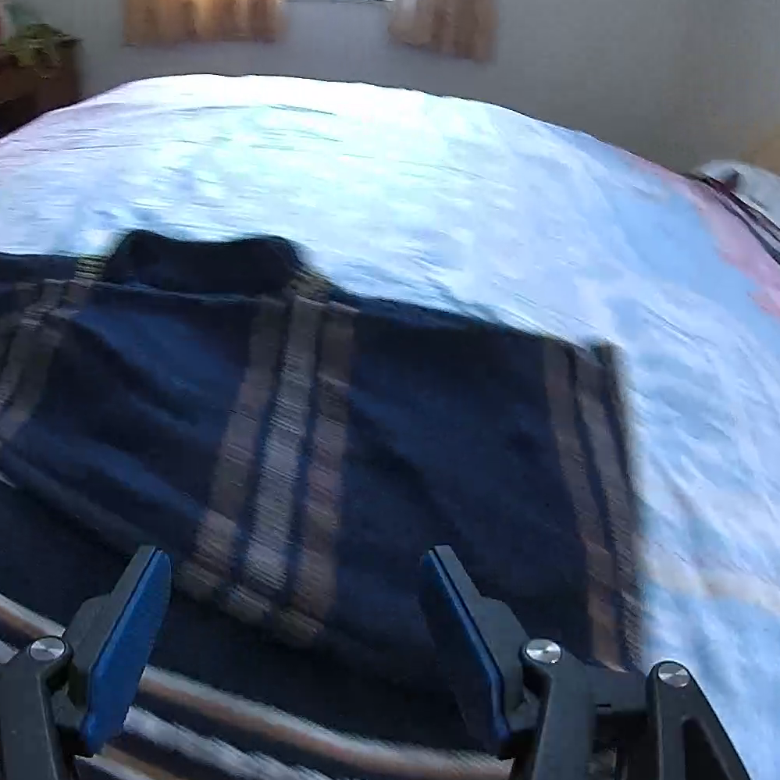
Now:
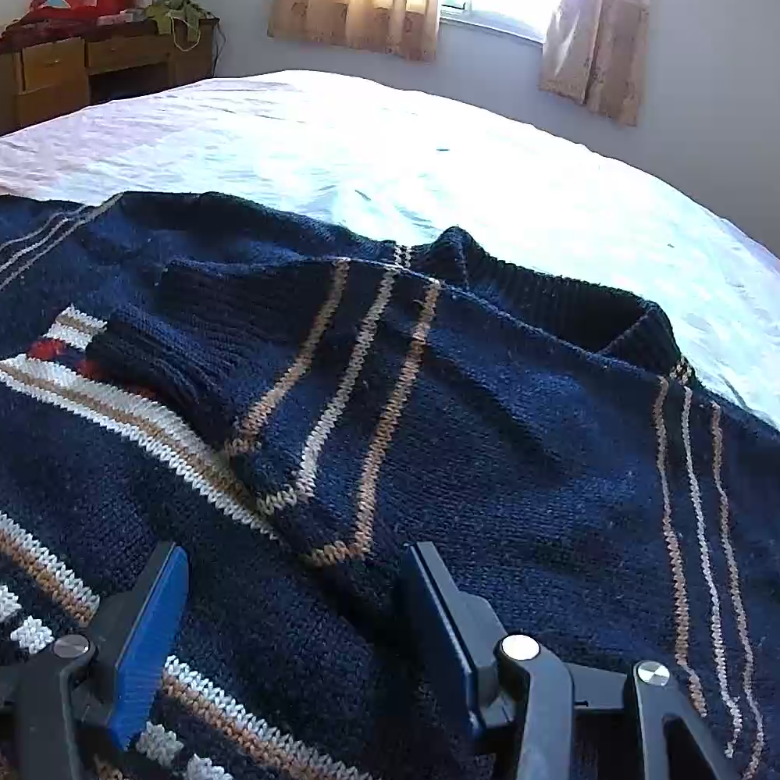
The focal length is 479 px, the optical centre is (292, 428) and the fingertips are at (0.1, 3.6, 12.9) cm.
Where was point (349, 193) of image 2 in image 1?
[90, 216]
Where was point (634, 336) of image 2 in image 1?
[253, 267]
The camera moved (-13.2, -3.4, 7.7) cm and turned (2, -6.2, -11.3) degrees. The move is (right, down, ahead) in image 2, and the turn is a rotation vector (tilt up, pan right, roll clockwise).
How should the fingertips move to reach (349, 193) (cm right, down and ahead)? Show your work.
Same point in image 1: (90, 216)
Lens distortion: too large to triangulate
Estimated depth ≈ 29.8 cm
Right of the camera ≈ 3.9 cm
Down from the camera ≈ -16.1 cm
Offset = (right, down, depth) - fingertips = (3.9, -16.1, 29.8) - (0.1, 3.6, 12.9) = (3.8, -19.7, 16.9) cm
Between the fingers? no
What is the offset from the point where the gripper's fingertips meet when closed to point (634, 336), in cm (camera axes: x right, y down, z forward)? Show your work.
Same point in image 1: (253, 267)
Lens distortion: too large to triangulate
Estimated depth ≈ 17.2 cm
Right of the camera ≈ 15.4 cm
Down from the camera ≈ -4.1 cm
Offset = (right, down, depth) - fingertips = (15.4, -4.1, 17.2) - (0.1, 3.6, 12.9) = (15.3, -7.7, 4.3) cm
Between the fingers? no
